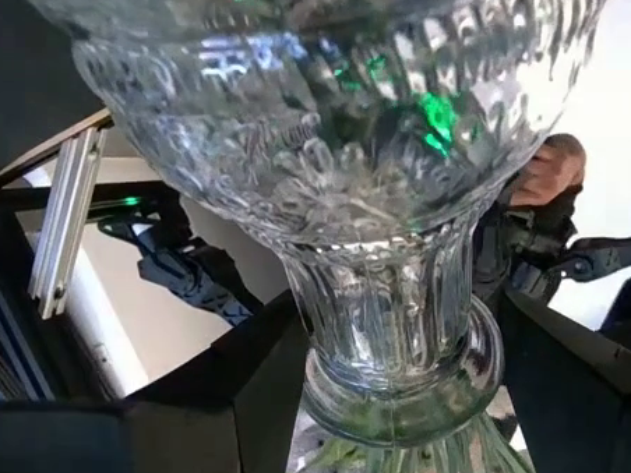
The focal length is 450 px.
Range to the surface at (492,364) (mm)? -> The camera is 94 millimetres from the surface at (492,364).
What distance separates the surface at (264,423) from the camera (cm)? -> 7.6 centimetres from the camera.
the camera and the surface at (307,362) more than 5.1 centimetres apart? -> yes
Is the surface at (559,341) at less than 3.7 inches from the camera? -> yes
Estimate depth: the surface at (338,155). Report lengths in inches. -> About 2.4 inches from the camera.
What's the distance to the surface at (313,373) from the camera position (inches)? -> 4.0 inches from the camera.
